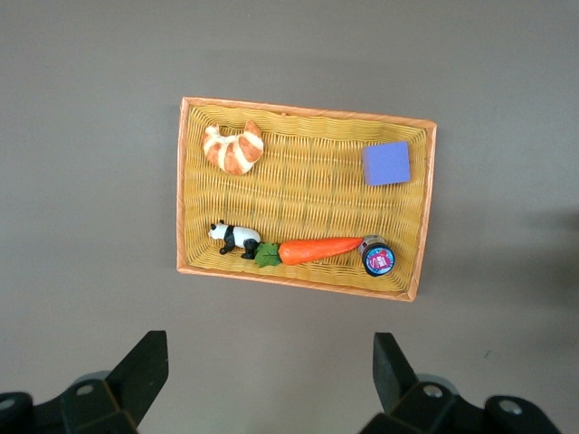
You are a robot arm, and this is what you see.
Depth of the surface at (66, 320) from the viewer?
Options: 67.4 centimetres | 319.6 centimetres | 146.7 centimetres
67.4 centimetres
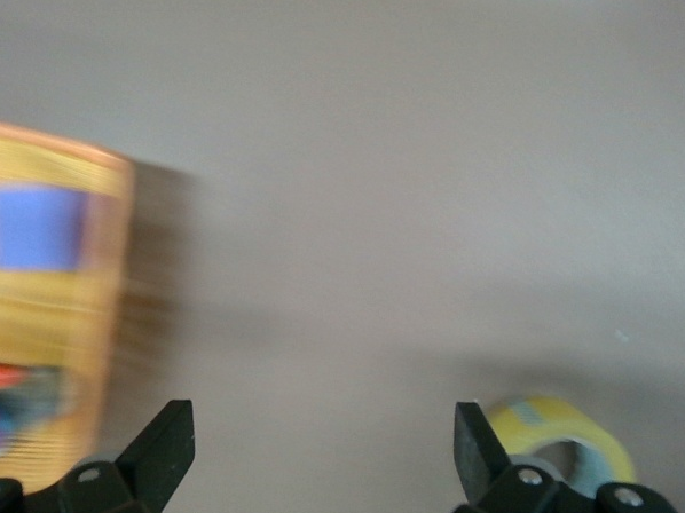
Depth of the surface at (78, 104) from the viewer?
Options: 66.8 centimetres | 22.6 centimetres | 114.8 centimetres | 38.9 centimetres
38.9 centimetres
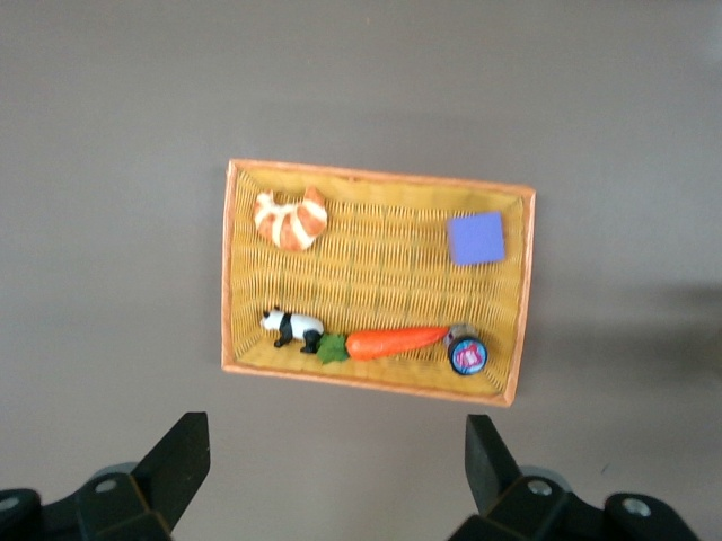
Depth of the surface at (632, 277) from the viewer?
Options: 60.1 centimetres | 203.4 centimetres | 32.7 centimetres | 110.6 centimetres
60.1 centimetres
